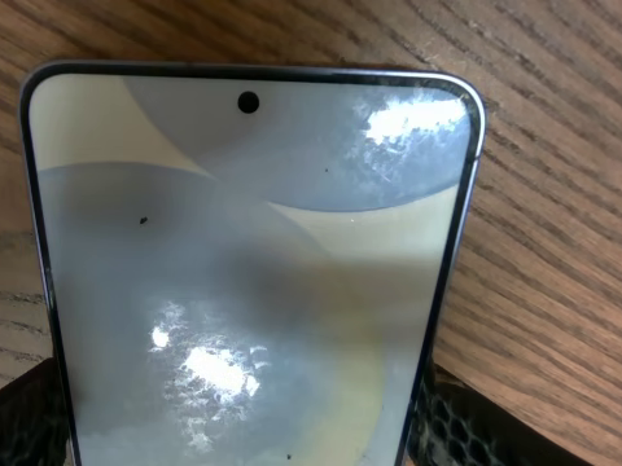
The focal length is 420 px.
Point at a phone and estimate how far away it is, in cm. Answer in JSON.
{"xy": [248, 259], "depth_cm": 7.3}
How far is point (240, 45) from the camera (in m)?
0.071
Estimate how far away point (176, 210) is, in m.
0.070
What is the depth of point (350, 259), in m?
0.074
